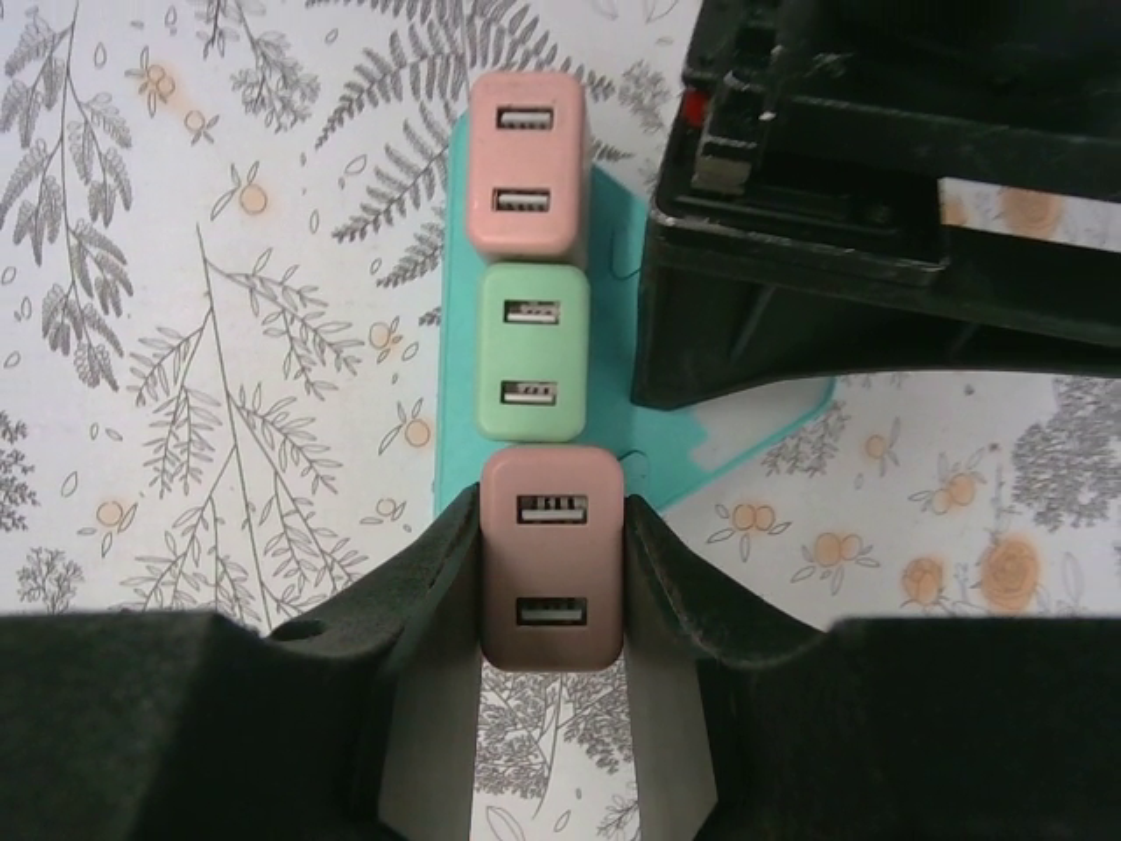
The dusky-pink plug at (552, 558) is roughly 0.021 m across.
Ranking the dusky-pink plug at (552, 558) and the green plug at (535, 351) by depth, the farther comes out as the green plug.
The physical width of the pink plug at (526, 162) comes out to 0.026 m.
The true length of the pink plug at (526, 162), not its pixel size, is 0.040 m.
The longest measurement of the dusky-pink plug at (552, 558) is around 0.041 m.
From the lens, the pink plug at (526, 162) is about 0.149 m away.
